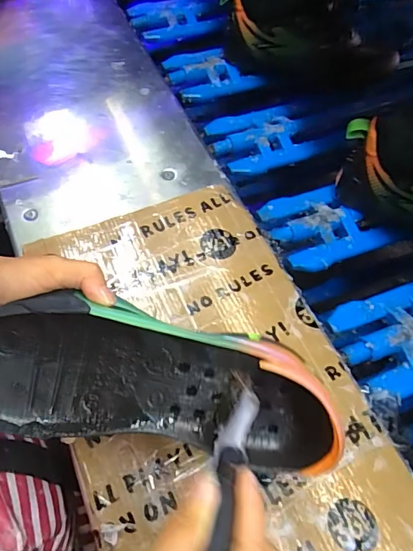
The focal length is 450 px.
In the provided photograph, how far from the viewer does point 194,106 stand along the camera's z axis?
0.612 meters

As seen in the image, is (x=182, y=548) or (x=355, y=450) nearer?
(x=182, y=548)

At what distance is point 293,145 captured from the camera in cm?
59.1

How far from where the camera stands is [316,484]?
0.353 metres

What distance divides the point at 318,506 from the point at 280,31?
540mm

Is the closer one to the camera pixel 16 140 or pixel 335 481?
pixel 335 481

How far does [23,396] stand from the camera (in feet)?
0.940

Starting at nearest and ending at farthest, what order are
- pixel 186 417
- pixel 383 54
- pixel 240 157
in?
pixel 186 417 < pixel 240 157 < pixel 383 54

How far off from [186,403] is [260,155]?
1.202 ft

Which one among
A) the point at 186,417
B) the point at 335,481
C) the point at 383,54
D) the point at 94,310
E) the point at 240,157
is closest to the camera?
the point at 94,310

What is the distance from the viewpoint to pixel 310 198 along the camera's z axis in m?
0.548

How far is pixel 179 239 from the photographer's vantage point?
438 mm

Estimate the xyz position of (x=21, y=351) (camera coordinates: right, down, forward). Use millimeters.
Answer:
(-126, 51, 282)

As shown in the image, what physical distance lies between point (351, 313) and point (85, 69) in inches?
16.88

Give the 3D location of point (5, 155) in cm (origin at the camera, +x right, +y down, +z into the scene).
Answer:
(-22.5, -13.4, 45.6)

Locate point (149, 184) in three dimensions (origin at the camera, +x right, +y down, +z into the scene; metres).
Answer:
(-0.067, -0.100, 0.476)

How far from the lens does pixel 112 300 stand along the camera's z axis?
0.937ft

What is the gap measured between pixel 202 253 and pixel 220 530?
0.265 m

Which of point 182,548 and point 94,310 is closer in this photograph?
point 182,548

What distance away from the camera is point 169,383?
30.1 cm

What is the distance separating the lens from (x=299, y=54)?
2.000ft

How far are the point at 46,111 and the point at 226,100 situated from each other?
0.255 meters
